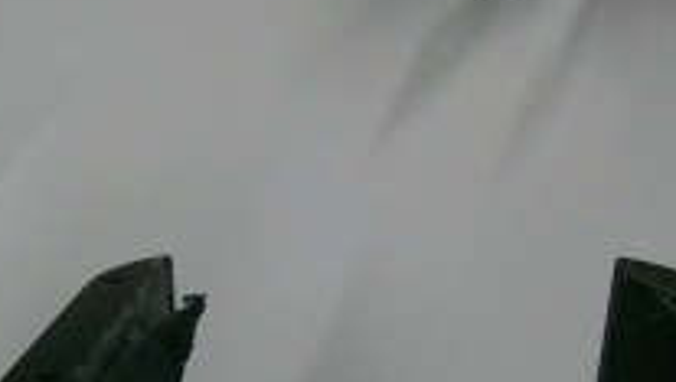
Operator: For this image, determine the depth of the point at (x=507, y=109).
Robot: Roughly 0.283m
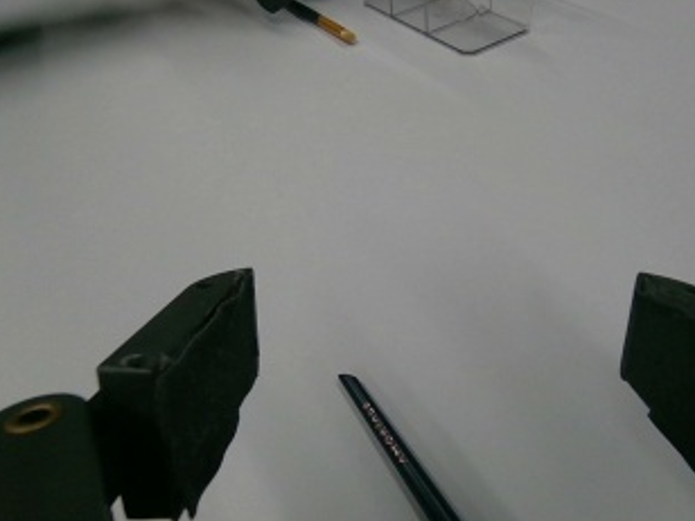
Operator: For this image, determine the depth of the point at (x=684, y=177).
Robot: Roughly 0.207m
